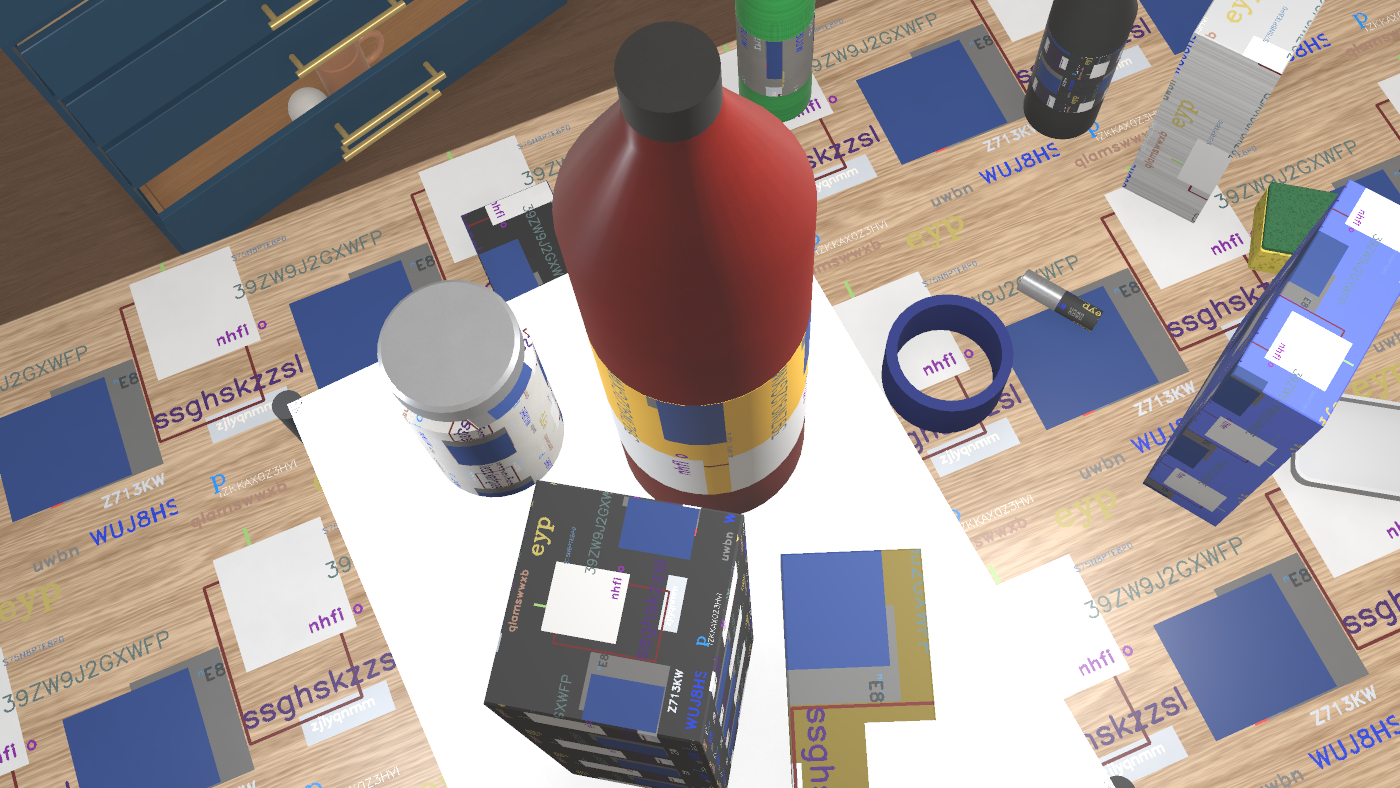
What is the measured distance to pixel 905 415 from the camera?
106.9 centimetres

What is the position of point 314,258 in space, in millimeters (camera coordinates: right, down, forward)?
(-310, -109, 1151)

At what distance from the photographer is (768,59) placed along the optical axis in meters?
1.089

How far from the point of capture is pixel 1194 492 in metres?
1.010

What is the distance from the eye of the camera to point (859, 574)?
63.9cm

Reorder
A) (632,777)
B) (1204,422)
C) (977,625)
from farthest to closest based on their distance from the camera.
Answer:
(1204,422) → (977,625) → (632,777)

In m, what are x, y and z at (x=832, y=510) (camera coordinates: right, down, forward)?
(0.062, 0.055, 0.674)

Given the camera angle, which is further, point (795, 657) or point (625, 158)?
point (795, 657)

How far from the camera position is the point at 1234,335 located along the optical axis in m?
1.065

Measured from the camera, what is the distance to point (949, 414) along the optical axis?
1034mm

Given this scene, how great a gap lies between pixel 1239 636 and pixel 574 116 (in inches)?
25.72

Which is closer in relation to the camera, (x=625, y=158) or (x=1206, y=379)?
(x=625, y=158)

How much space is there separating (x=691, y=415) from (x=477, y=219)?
0.626 metres

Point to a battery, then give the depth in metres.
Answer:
(1059, 300), 1.087 metres

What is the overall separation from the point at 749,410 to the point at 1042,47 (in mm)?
645

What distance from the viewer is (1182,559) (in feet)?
3.379

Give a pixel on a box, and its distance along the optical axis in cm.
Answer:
[1216,99], 98.4 cm

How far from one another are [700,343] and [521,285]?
2.118ft

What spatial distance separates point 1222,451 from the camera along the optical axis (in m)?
0.933
